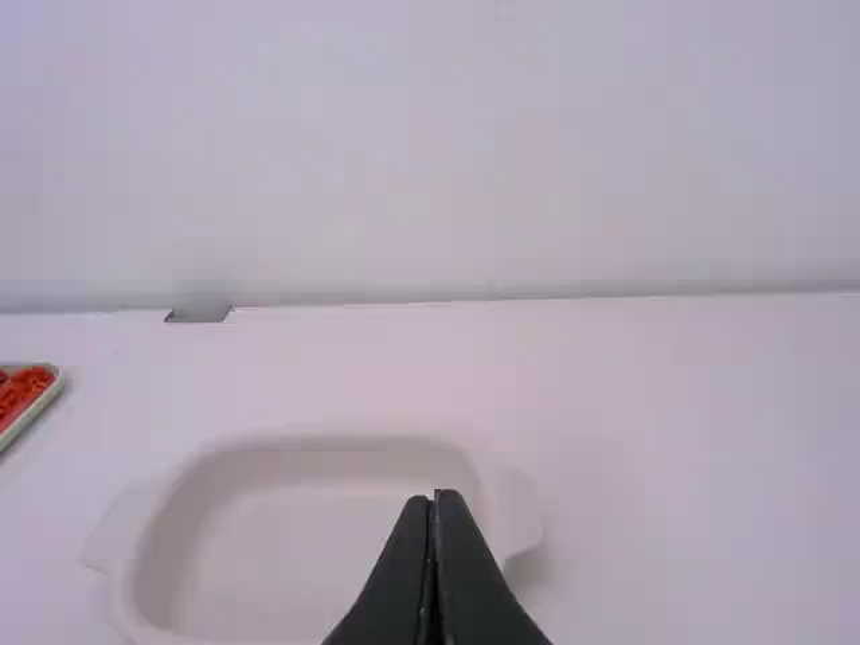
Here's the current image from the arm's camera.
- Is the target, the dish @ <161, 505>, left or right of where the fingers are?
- Left, I think.
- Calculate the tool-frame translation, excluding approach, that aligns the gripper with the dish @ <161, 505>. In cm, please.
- Go 15.3 centimetres to the left and 14.5 centimetres down.
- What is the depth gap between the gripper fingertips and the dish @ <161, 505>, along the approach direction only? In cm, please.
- Roughly 15.0 centimetres ahead of the tips.
